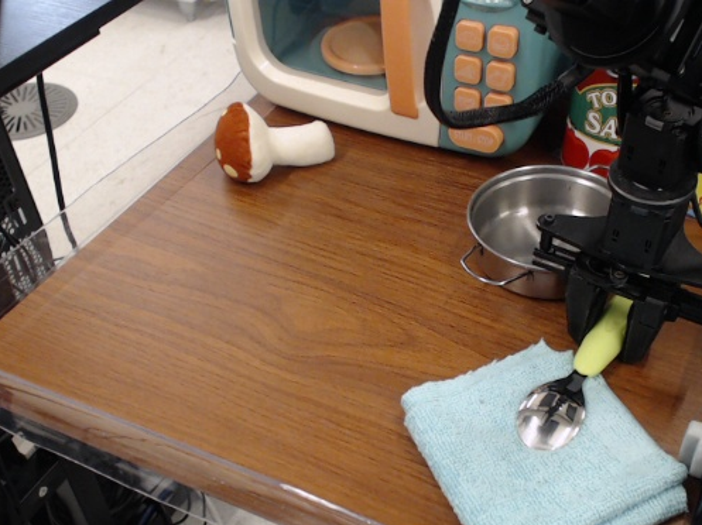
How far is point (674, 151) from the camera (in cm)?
36.7
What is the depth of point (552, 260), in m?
0.455
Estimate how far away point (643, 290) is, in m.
0.435
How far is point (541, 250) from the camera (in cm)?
45.6
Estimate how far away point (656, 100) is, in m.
0.377
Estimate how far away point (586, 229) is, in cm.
44.0
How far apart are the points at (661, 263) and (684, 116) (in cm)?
7.9
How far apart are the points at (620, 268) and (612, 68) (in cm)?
14.8
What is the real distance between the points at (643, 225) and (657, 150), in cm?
4.1
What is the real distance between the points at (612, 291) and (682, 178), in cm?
7.9
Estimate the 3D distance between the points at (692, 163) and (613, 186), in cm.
3.6
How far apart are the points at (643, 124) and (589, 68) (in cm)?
8.6
